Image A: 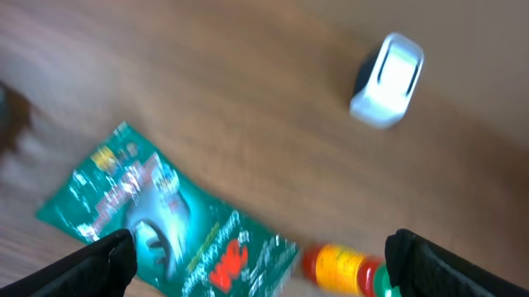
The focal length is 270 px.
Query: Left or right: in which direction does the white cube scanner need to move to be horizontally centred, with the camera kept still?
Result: Left
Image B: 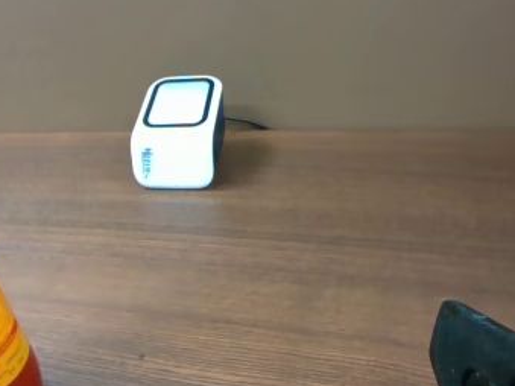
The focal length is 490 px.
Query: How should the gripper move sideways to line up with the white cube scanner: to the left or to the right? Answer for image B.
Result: Left
